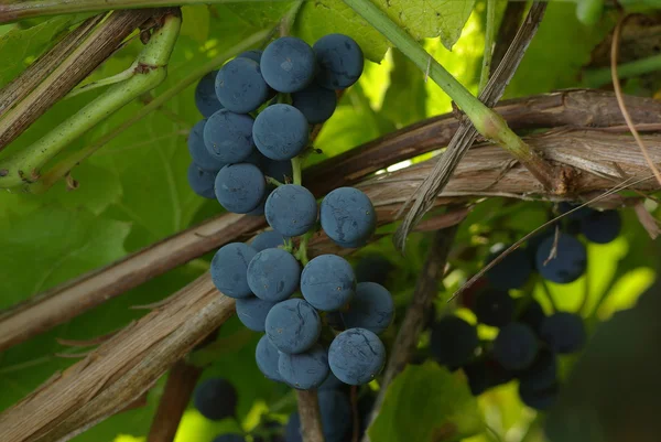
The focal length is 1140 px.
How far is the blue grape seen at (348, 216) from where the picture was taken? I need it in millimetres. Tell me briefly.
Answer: Looks like 294 millimetres.
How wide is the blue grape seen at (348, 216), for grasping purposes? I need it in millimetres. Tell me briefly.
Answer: About 16 millimetres.
